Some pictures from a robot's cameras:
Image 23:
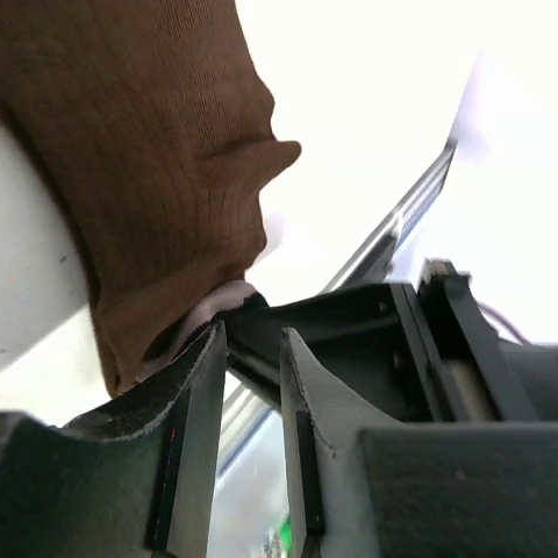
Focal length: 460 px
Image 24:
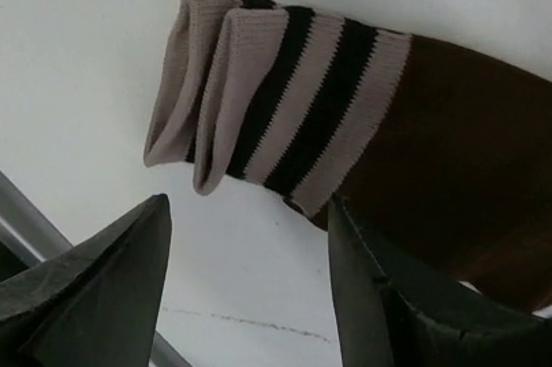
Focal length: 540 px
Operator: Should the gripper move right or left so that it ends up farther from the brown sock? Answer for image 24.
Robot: Left
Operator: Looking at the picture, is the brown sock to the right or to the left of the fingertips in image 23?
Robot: Left
